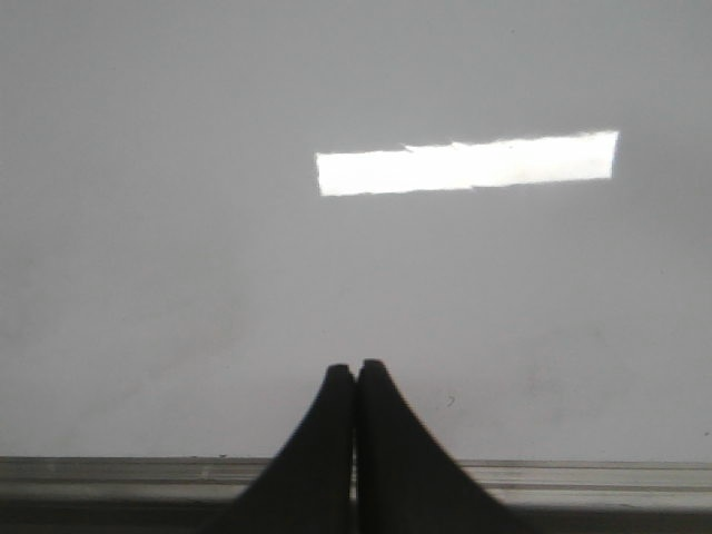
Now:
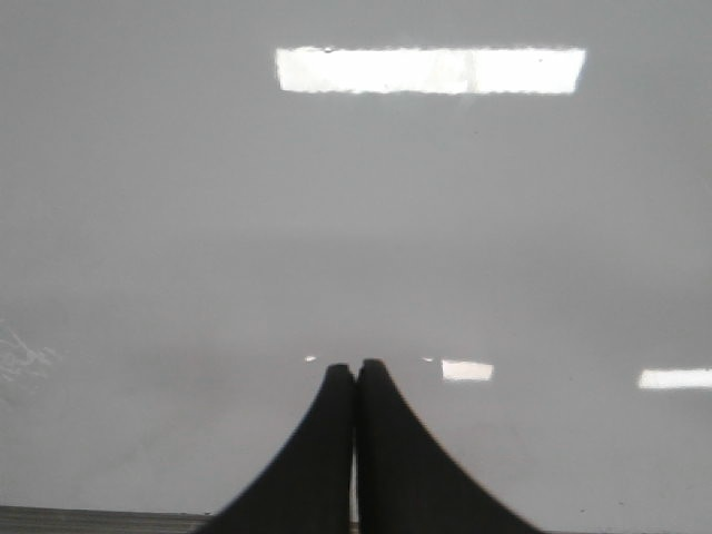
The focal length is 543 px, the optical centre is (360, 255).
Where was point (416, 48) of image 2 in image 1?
out of view
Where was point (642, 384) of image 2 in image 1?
out of view
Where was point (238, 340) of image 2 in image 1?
[260, 252]
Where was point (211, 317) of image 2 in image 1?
[230, 229]
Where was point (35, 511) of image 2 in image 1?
[20, 461]
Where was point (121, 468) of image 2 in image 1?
[123, 404]
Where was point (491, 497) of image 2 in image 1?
on the gripper
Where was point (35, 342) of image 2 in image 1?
[40, 269]
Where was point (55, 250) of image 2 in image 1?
[70, 175]
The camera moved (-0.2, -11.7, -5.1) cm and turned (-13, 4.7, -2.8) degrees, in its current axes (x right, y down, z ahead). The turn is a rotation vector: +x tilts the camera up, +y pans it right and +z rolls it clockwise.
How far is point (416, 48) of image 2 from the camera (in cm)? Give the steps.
Same point in image 1: out of view, so can't triangulate
Depth ~ 32.4 cm
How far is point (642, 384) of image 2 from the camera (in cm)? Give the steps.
Same point in image 1: out of view, so can't triangulate
Depth ~ 31.0 cm
